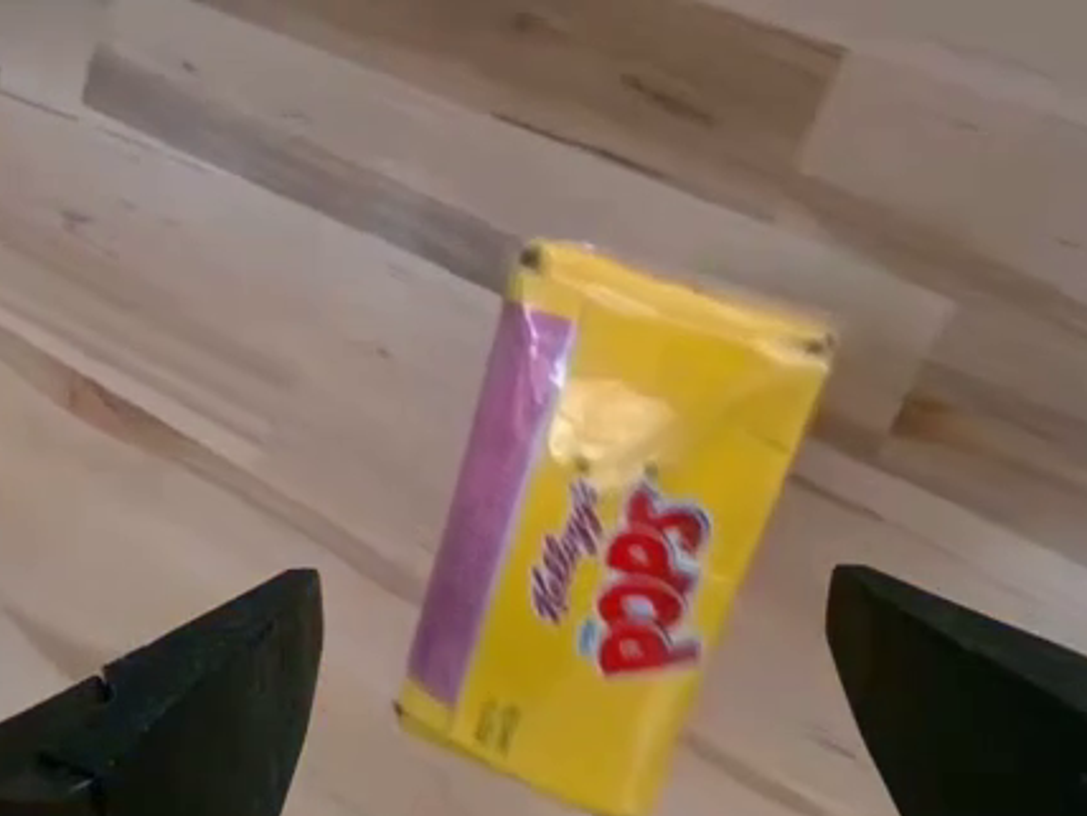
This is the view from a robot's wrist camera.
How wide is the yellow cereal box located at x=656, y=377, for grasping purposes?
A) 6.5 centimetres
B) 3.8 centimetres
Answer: B
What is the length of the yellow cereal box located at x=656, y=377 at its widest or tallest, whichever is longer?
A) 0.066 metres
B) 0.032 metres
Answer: A
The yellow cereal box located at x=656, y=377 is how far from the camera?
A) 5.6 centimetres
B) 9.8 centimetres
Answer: B
